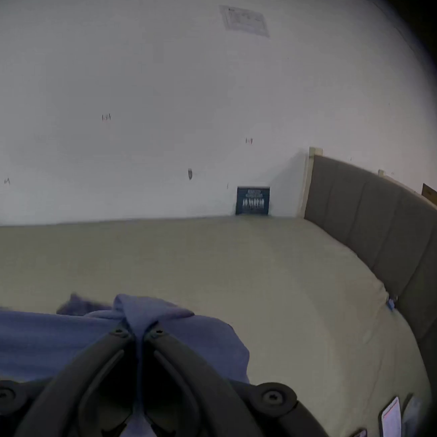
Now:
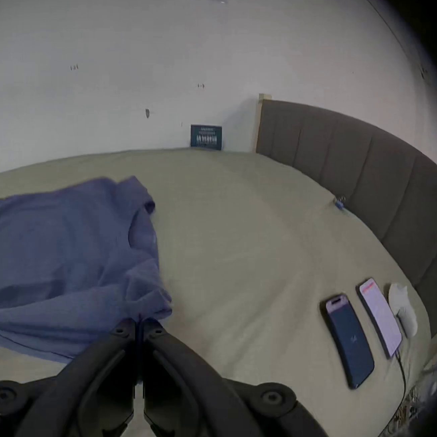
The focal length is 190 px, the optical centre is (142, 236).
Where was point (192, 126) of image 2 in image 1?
[239, 189]
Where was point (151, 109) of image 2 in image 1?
[194, 169]
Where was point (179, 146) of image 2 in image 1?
[224, 213]
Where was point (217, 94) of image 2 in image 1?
[265, 150]
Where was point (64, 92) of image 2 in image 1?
[95, 146]
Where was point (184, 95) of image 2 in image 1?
[230, 153]
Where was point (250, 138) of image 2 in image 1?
[298, 201]
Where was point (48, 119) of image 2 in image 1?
[78, 176]
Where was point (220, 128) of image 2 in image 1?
[267, 190]
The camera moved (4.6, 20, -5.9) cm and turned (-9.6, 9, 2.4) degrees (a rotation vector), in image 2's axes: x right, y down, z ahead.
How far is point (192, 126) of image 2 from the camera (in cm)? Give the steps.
Match in image 1: (239, 189)
Lens distortion: too large to triangulate
Estimated depth ≈ 85.1 cm
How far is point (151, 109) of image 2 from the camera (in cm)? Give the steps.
Match in image 1: (194, 169)
Lens distortion: too large to triangulate
Estimated depth ≈ 79.3 cm
